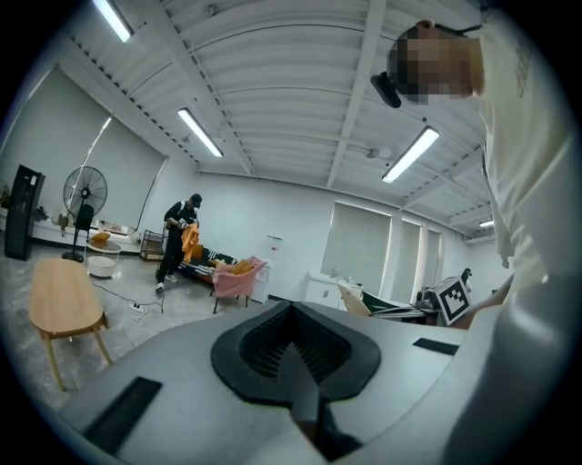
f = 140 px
**Pick the farther one: the person at (178, 238) or the surface at (301, 222).**
surface at (301, 222)

**Which is more close to camera, the surface at (404, 215) or the surface at (205, 292)?**
surface at (205, 292)

**What's the depth to the surface at (344, 274) in meters? Leave out the unit.**
2.86

**Please report the distance between the lens and the surface at (320, 280). Give it in meters. Leave out the unit.**
2.36

**I'd like the distance from the camera to the surface at (285, 203). Give it in meters. Leave out the unit.**
3.21

**Q: distance between the person at (178, 238) and the surface at (320, 280) in meters? Leave out the unit.**
2.57

